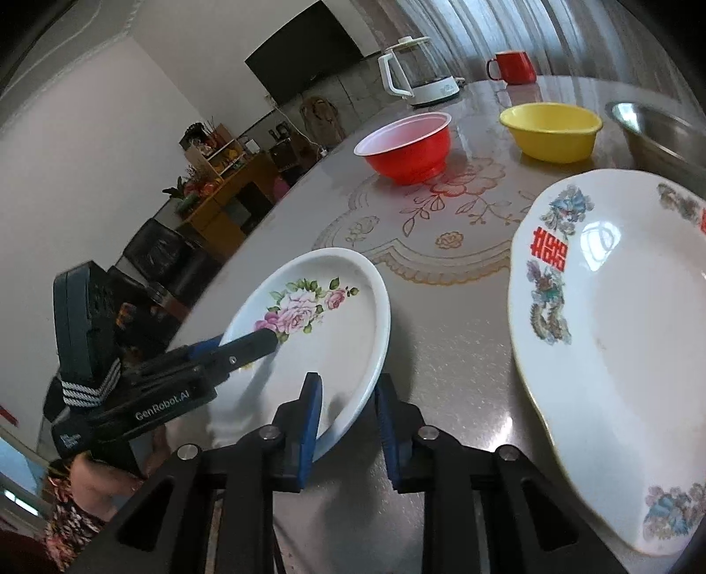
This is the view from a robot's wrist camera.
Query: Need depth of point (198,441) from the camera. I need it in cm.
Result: Looks like 18.7 cm.
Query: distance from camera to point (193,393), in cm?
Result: 11.7 cm.
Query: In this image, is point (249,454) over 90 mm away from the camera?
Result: no
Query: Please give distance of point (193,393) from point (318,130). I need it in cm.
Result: Best guess: 244.7 cm.
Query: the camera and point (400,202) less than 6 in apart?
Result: no
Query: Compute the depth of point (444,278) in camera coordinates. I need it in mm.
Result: 170 mm.
